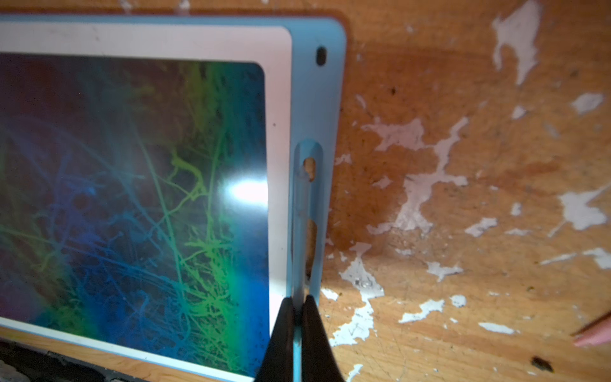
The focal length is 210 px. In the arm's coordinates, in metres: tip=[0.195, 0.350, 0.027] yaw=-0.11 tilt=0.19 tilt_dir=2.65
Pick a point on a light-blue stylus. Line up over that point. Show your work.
Light-blue stylus: pixel (301, 212)
Going straight down, the gripper lands at: (304, 289)
Offset right in the picture: about -0.002 m
Offset up in the picture: about 0.041 m
Picture right, in the arm's axes = (cos(yaw), sin(yaw)) = (cos(-0.11), sin(-0.11)) = (0.994, -0.110)
Picture up, in the arm's axes = (-sin(yaw), cos(yaw)) = (0.110, 0.994)
Move = offset right * picture right + offset up * picture up = -0.002 * (0.994, -0.110) + 0.041 * (0.110, 0.994) = (0.003, 0.041) m
Goal = tip + move = (0.195, 0.350) + (0.003, 0.041) = (0.198, 0.391) m
Distance to move = sqrt(0.003^2 + 0.041^2) = 0.041 m
Lined up before moving (within 0.02 m)? 0.041 >= 0.02, so no
